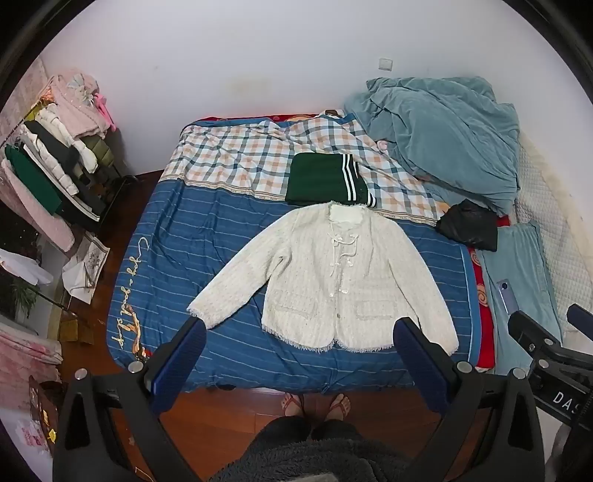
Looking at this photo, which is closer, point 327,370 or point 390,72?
point 327,370

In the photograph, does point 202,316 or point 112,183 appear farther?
point 112,183

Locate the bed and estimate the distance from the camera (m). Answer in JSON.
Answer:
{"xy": [178, 230], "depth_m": 0.797}

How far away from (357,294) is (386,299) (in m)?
0.089

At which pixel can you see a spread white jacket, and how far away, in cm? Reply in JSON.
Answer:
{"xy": [334, 274], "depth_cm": 67.7}

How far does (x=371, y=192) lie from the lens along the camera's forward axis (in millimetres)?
806

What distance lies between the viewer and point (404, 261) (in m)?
0.680

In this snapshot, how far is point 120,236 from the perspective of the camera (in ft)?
4.872

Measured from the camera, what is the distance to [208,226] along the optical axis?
793 millimetres

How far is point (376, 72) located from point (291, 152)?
25.76 inches

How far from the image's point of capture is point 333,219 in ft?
2.505

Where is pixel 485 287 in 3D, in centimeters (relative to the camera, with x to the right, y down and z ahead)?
(70.1, 12.5, 60.9)

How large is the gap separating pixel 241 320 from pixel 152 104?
1548 mm

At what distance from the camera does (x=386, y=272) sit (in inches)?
26.51

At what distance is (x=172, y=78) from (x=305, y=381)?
5.433 ft

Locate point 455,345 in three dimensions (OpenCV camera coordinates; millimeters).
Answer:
(496, 283, 532)

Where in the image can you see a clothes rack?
(56, 167)

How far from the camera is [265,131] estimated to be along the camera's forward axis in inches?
41.81

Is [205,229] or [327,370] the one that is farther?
[205,229]

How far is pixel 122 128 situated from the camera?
1.250 meters
